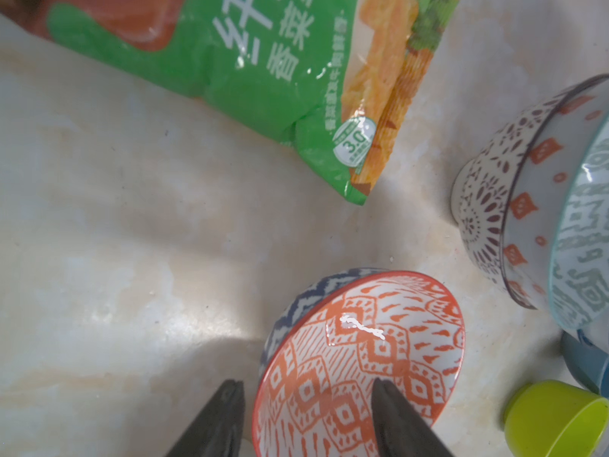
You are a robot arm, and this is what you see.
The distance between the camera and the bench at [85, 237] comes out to 11.1 cm.
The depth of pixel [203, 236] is 13.0 cm.
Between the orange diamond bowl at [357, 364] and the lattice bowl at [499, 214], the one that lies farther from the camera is the orange diamond bowl.
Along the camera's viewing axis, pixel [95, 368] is 12.4 cm out.
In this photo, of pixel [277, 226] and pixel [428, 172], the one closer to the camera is pixel [277, 226].
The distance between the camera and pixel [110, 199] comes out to 11.2 cm.
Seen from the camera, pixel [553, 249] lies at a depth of 10.6 cm.
